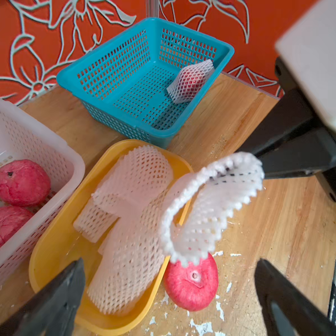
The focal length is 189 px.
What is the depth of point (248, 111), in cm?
50.4
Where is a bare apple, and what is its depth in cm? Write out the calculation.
Pixel: (191, 284)
Edges: (165, 289), (218, 279)
Span in the image = √((218 - 165)² + (289 - 279)²) = 54 px
Physical span ≈ 7.7 cm
Distance from the camera = focal length · physical span / span in the image = 189 · 7.7 / 54 = 26.9 cm
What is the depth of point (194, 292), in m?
0.253
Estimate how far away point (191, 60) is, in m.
0.548
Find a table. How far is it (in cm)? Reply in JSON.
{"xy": [284, 226], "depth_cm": 34.0}
